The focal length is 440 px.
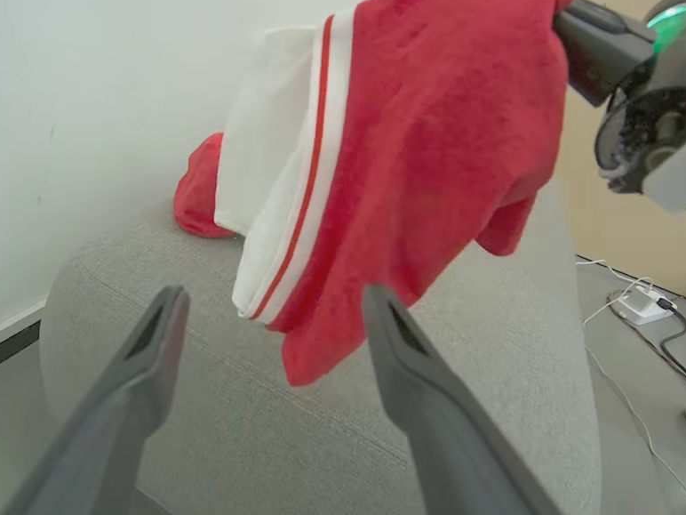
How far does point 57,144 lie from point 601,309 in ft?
4.71

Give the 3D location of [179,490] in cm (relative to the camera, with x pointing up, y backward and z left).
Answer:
(-22.2, -38.5, 15.3)

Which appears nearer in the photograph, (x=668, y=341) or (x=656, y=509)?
(x=656, y=509)

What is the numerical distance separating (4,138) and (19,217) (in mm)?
118

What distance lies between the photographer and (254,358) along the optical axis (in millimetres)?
331

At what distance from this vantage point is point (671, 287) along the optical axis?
4.893 feet

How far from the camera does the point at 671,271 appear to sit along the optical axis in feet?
4.76

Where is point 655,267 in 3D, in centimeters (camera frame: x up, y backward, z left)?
(-3.0, -145.5, -93.2)

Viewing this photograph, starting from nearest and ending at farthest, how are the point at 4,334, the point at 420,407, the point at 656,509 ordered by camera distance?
the point at 420,407
the point at 4,334
the point at 656,509

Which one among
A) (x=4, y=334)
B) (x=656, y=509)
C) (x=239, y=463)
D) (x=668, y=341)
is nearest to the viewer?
(x=239, y=463)

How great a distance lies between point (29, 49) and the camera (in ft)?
1.56

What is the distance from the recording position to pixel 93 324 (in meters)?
0.38

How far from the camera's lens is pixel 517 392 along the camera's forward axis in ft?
1.37

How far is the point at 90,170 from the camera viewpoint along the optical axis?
638mm

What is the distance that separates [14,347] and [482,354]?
2.274 feet

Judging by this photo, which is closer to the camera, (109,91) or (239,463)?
(239,463)

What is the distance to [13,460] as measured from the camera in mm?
521

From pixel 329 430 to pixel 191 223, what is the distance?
0.25m

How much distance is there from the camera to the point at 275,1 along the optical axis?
94.4cm

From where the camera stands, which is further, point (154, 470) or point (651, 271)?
point (651, 271)

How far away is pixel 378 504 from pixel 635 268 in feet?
4.74

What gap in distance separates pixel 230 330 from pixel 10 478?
460mm

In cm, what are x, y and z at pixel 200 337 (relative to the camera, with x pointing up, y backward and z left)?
(-6.4, -33.3, 11.3)
